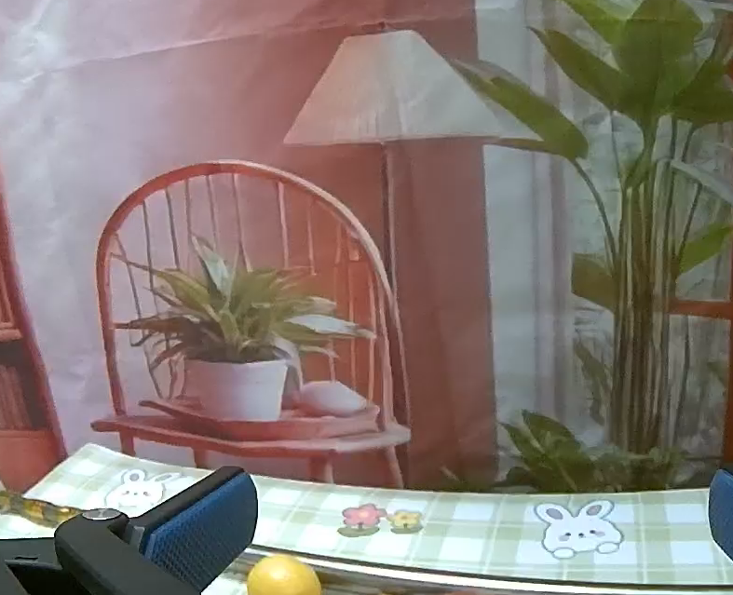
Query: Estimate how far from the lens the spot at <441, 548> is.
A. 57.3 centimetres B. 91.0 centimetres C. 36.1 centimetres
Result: A
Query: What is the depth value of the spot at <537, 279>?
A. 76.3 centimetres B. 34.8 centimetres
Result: A
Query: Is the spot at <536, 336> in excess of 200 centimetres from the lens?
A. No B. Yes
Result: A
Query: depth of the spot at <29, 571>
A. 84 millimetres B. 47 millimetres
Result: A
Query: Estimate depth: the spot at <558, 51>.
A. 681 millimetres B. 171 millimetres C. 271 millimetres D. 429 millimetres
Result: A
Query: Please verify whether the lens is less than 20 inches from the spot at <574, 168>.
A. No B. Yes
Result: A
